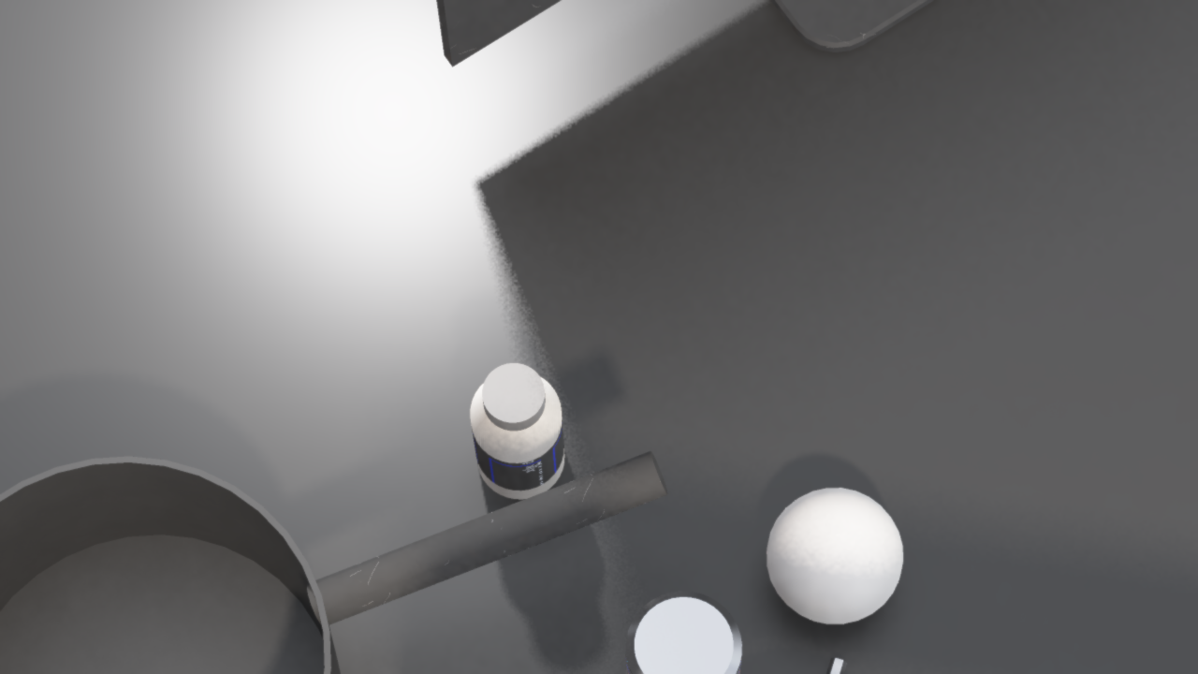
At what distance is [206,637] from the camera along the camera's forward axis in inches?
64.86

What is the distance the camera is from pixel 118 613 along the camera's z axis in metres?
1.65

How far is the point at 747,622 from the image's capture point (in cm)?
165.1

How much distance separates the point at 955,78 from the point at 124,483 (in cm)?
48.9

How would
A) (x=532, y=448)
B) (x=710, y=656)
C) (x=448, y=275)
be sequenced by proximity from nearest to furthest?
1. (x=710, y=656)
2. (x=532, y=448)
3. (x=448, y=275)

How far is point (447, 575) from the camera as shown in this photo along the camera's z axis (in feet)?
5.05

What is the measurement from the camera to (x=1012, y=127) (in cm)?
173.8

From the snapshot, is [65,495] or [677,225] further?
[677,225]

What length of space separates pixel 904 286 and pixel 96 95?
43.6cm

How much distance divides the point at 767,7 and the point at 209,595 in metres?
0.43

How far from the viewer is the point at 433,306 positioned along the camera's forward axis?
67.28 inches

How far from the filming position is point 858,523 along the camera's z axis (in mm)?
1600

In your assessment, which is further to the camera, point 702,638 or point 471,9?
point 471,9

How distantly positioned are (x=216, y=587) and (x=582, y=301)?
23.7cm

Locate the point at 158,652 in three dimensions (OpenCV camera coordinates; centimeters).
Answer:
(-21.8, 15.6, 164.5)

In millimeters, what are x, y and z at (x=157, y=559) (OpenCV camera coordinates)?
(-220, 111, 1661)

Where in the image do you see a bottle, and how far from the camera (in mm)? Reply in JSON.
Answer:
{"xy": [518, 432], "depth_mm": 1595}

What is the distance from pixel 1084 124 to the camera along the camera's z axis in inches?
68.44
